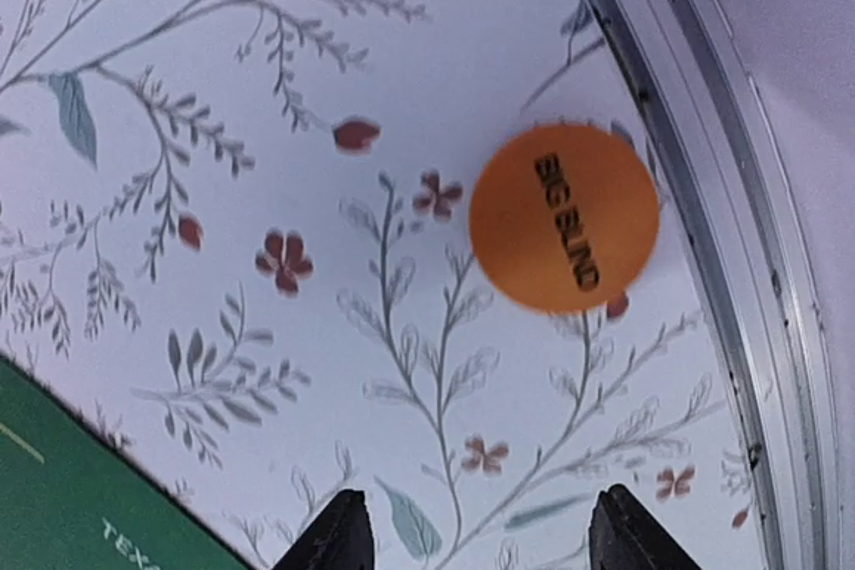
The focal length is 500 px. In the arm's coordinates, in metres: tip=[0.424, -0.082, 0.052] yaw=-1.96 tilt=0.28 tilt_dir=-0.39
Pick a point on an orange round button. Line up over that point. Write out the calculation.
Orange round button: pixel (566, 204)
Going straight down, the gripper lands at: (480, 416)
Error right in the picture ~ 0.023 m
Error up in the picture ~ 0.058 m
Picture right, in the arm's axes = (cos(yaw), sin(yaw)) = (cos(-1.96), sin(-1.96)) = (-0.379, -0.925)
Picture up, in the arm's axes = (-sin(yaw), cos(yaw)) = (0.925, -0.379)
Move = error right * picture right + error up * picture up = 0.023 * (-0.379, -0.925) + 0.058 * (0.925, -0.379) = (0.045, -0.043) m
Goal = tip + move = (0.424, -0.082) + (0.045, -0.043) = (0.469, -0.125) m
Distance to move = sqrt(0.045**2 + (-0.043)**2) = 0.062 m
Lined up before moving (within 0.02 m)? 0.062 >= 0.02, so no
